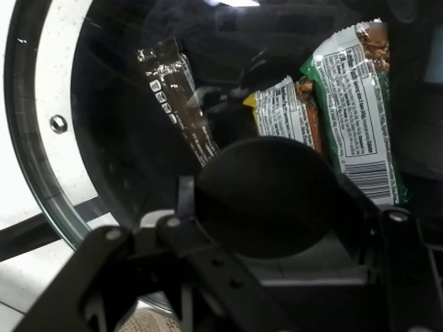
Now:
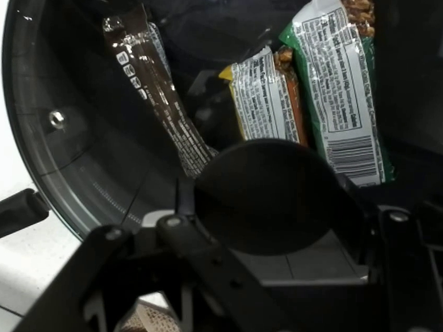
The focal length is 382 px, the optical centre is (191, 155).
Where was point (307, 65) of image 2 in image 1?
[327, 96]
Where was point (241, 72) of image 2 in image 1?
[264, 99]
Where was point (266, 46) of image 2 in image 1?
[288, 76]
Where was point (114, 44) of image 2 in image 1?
[148, 73]
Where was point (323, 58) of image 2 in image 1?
[341, 90]
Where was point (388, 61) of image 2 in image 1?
[402, 91]
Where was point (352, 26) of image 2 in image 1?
[369, 62]
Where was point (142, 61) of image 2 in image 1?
[173, 88]
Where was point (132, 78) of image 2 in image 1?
[164, 104]
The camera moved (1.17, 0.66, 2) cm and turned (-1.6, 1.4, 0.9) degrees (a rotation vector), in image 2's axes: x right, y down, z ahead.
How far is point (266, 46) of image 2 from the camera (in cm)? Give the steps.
Match in image 1: (288, 76)
Lens distortion: small
With the camera's turn undone = (288, 76) rotated by (1.6, -1.4, -0.9) degrees = (277, 64)
Shift in y = 64 - 46 = 18 px
Pixels from centre = 64 - 155 = -91 px
Depth = (focal length * move down - pixels from centre * move ahead) / shift = (382 * 0.66 - (-91) * 2) / 18 = (252.12 - (-182)) / 18 = 434.12 / 18 = 24.1 cm
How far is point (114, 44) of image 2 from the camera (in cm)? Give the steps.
Match in image 1: (148, 73)
Lens distortion: small
With the camera's turn undone = (148, 73) rotated by (1.6, -1.4, -0.9) degrees = (137, 62)
Shift in x = 137 - 114 = 23 px
Pixels from centre = 137 - 191 = -54 px
Depth = (focal length * move right - pixels from centre * move ahead) / shift = (382 * 1.17 - (-54) * 2) / 23 = (446.94 - (-108)) / 23 = 554.94 / 23 = 24.1 cm
